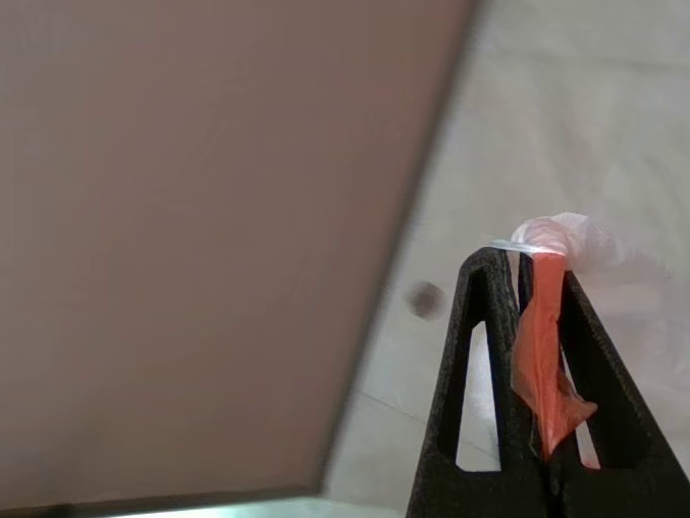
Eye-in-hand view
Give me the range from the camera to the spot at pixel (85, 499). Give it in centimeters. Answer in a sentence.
From where the picture was taken, the spot at pixel (85, 499) is about 87.0 cm away.
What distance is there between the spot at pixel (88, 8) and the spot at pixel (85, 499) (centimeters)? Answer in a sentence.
Measured point to point, the spot at pixel (88, 8) and the spot at pixel (85, 499) are 57.2 cm apart.
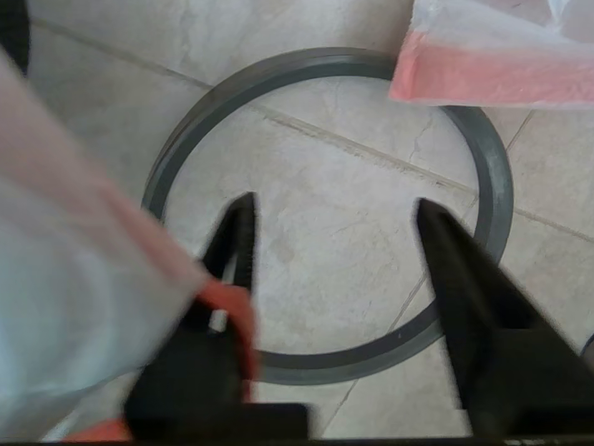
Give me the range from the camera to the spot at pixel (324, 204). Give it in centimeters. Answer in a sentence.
From where the picture was taken, the spot at pixel (324, 204) is about 29.5 cm away.
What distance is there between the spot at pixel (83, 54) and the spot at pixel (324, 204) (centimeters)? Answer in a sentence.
Measured point to point, the spot at pixel (83, 54) and the spot at pixel (324, 204) are 17.4 cm apart.
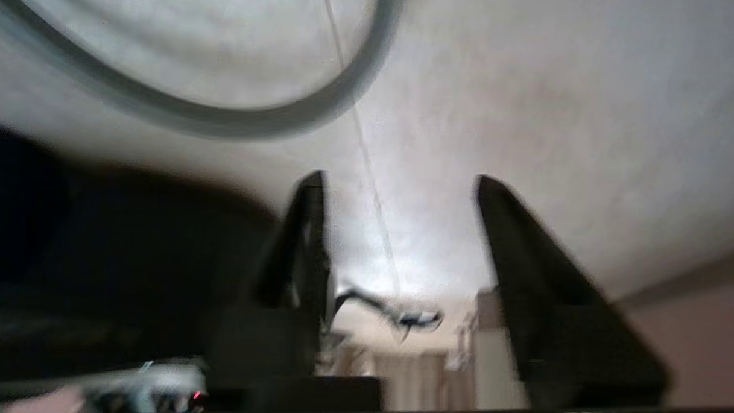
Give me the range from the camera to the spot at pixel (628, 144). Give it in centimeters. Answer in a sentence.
From where the picture was taken, the spot at pixel (628, 144) is about 38.2 cm away.
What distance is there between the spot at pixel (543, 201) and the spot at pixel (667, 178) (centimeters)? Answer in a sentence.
Measured point to point, the spot at pixel (543, 201) and the spot at pixel (667, 178) are 13.3 cm apart.
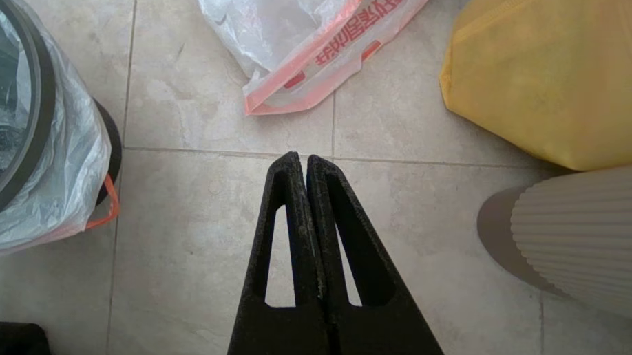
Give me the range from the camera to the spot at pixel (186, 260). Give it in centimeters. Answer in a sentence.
From where the picture was taken, the spot at pixel (186, 260) is about 63.0 cm away.
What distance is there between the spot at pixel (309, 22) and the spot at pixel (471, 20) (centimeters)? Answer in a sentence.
Measured point to point, the spot at pixel (309, 22) and the spot at pixel (471, 20) are 22.4 cm apart.
